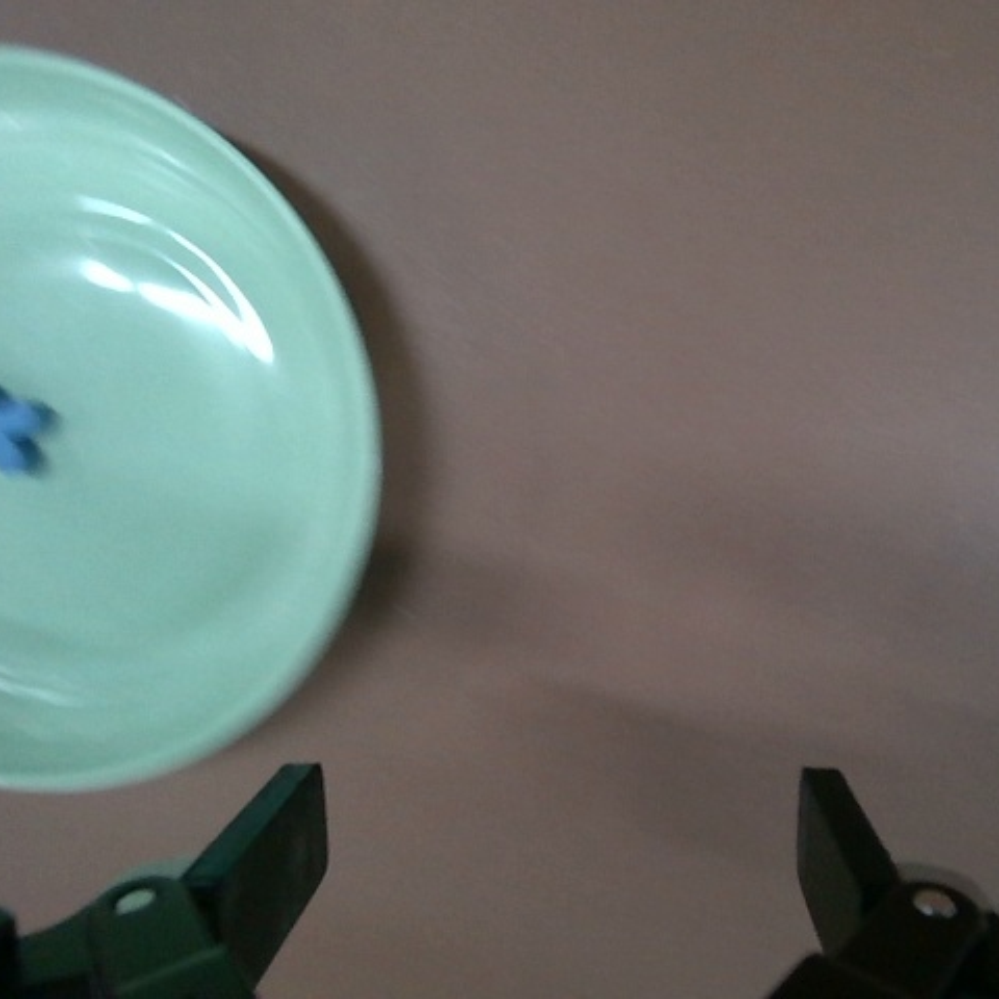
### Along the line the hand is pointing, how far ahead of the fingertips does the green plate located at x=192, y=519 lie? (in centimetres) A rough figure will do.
8cm

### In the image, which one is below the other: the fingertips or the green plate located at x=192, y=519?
the fingertips

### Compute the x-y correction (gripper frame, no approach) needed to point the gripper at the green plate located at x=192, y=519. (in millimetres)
left 114mm, up 52mm

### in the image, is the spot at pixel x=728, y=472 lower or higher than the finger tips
higher

